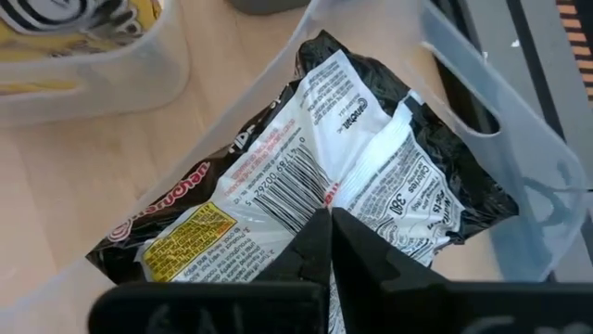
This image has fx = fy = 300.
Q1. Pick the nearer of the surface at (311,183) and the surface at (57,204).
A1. The surface at (311,183).

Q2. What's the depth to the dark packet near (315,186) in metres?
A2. 0.116 m.

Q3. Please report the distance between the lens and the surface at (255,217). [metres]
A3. 0.111 m.

